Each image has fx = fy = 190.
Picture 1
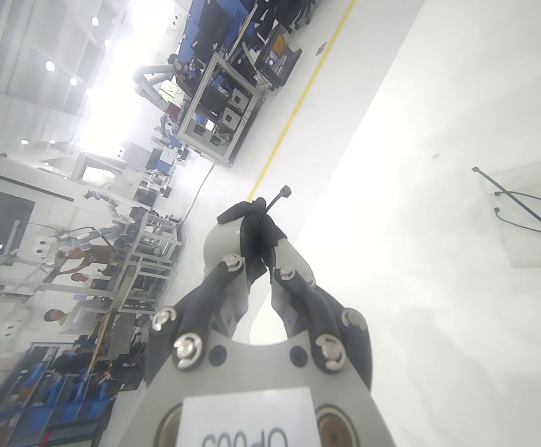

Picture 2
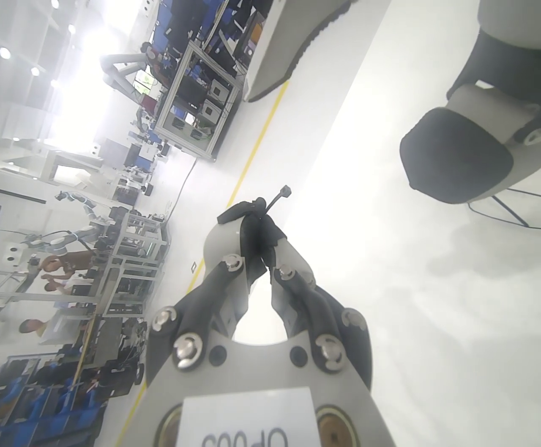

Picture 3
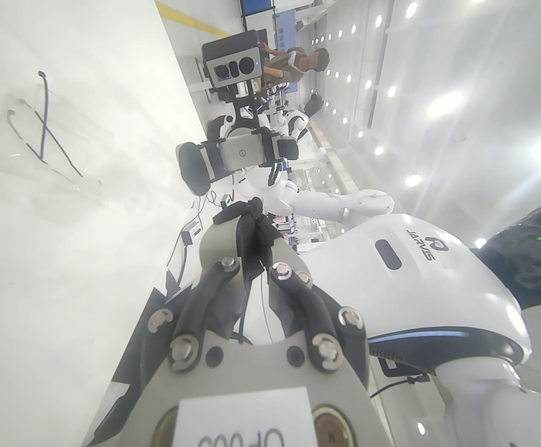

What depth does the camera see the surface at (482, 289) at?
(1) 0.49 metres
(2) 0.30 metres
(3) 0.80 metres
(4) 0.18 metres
(2)
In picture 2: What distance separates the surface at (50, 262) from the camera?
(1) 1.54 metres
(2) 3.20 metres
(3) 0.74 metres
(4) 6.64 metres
(2)
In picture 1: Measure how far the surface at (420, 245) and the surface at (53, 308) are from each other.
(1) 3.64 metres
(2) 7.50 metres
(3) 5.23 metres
(3)
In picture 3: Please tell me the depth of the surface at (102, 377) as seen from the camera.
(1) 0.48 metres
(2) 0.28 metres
(2)
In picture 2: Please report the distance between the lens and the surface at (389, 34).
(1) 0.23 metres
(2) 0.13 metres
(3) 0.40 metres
(3)
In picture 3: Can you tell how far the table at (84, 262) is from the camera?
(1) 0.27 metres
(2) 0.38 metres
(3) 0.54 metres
(1)
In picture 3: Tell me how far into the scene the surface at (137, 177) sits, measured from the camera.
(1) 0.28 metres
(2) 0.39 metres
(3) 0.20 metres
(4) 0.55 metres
(2)
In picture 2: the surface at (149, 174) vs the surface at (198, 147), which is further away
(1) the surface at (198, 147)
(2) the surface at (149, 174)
(2)
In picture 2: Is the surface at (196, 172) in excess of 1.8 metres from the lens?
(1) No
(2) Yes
(2)
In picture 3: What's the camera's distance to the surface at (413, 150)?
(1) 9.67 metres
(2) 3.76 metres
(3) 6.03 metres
(2)
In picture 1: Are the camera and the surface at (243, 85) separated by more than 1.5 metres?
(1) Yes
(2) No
(1)
